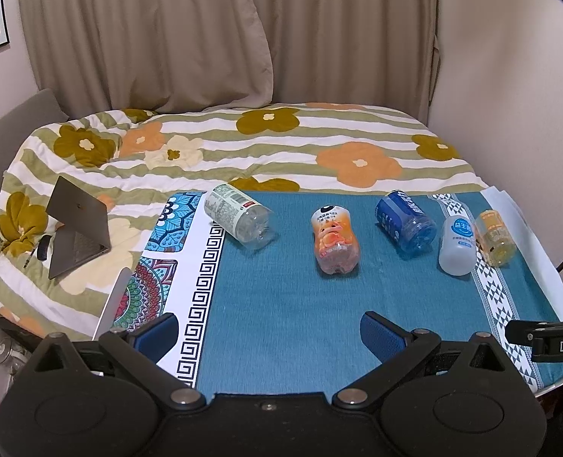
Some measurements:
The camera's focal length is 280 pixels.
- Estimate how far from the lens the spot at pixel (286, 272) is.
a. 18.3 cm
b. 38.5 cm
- b
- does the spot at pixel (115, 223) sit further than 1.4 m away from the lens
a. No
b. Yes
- a
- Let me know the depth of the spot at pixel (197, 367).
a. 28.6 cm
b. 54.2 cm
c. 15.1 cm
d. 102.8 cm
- a
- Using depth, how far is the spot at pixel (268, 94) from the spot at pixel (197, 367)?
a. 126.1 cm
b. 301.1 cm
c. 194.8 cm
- a
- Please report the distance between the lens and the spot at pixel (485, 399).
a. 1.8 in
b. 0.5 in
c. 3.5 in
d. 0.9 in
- a
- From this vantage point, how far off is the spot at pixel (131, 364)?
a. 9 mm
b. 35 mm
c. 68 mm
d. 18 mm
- c
